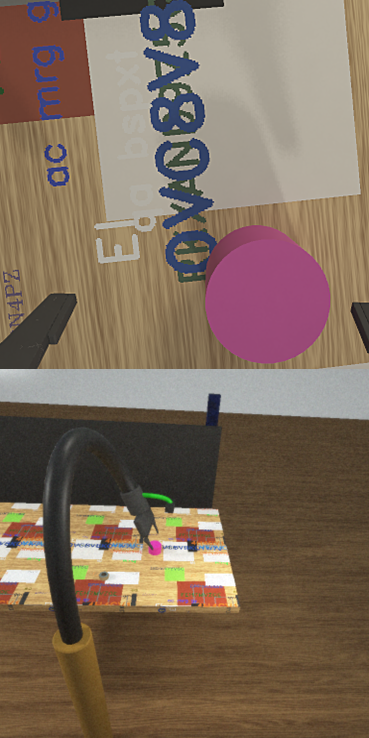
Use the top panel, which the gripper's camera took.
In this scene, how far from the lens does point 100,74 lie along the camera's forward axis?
0.507 ft

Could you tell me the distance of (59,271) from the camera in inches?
6.26

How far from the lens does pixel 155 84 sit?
15.3 centimetres

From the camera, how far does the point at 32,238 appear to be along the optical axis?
0.16 m

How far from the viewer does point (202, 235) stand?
15.5 centimetres

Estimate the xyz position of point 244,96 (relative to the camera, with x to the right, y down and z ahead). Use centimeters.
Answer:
(2.5, -3.6, 15.1)

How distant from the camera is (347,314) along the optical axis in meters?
0.15

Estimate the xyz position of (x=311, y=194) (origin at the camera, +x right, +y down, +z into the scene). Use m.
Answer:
(0.053, 0.004, 0.151)

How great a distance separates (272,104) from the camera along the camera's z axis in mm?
151

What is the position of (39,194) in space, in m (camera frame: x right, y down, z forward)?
(-0.058, 0.004, 0.158)

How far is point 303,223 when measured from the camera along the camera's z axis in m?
0.15

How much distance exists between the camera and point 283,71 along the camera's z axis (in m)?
0.15
